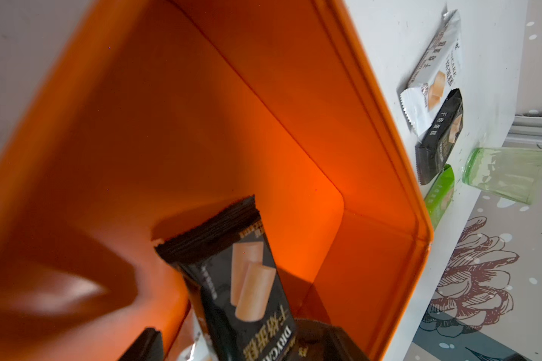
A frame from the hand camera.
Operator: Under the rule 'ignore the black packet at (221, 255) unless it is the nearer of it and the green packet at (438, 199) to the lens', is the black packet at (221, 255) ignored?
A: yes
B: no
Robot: B
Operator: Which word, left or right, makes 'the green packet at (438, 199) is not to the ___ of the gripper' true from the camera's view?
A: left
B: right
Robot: A
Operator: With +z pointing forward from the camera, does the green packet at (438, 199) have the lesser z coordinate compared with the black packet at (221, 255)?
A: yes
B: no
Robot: B
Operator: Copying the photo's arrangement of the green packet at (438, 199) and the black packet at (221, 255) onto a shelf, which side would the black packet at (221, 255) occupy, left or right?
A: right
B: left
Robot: B
